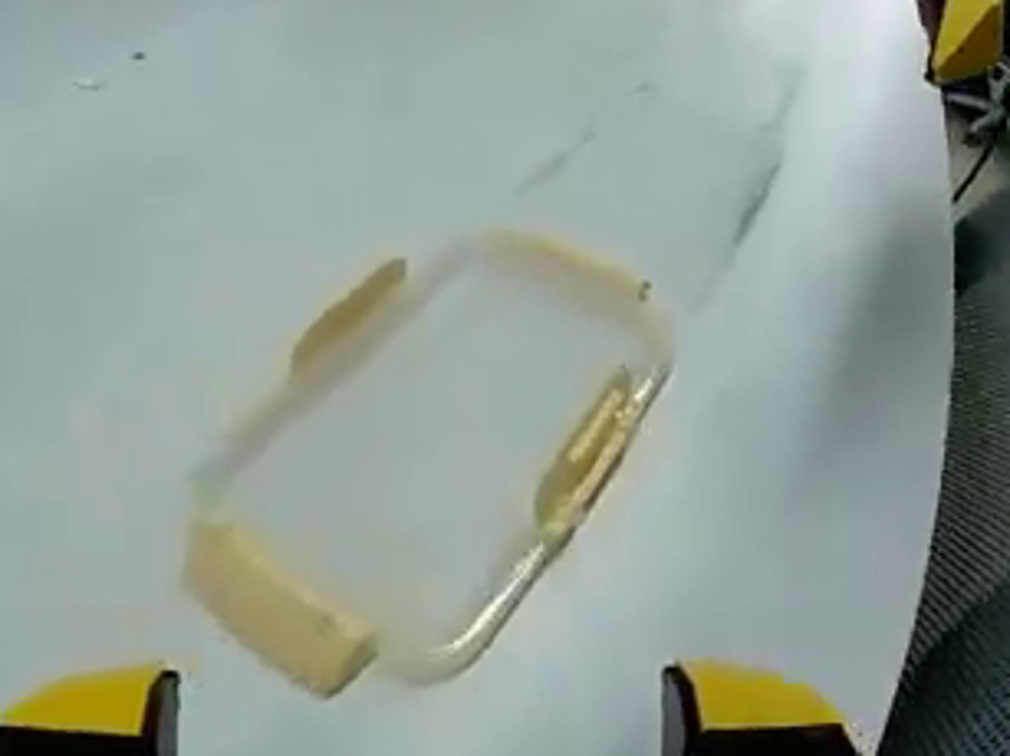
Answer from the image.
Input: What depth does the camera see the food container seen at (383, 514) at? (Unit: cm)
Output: 21.7 cm
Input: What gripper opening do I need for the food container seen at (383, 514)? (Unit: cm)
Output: 11.0 cm
